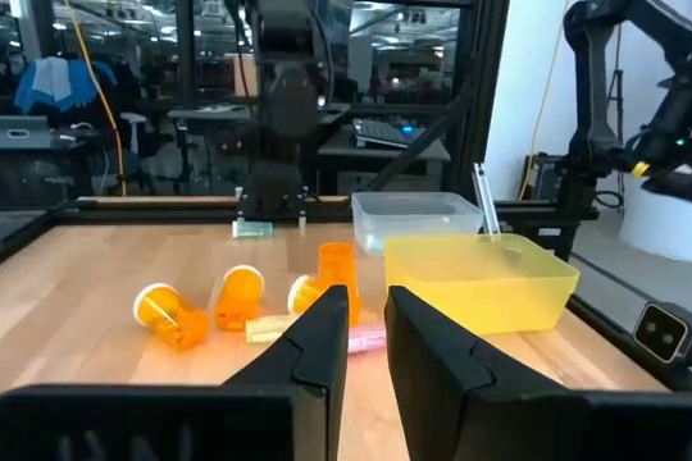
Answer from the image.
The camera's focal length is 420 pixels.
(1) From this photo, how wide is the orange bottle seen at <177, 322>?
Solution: approximately 4.2 centimeters
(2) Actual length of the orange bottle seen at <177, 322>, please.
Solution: approximately 7.9 centimeters
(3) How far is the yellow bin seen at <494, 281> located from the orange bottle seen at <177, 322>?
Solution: approximately 30.8 centimeters
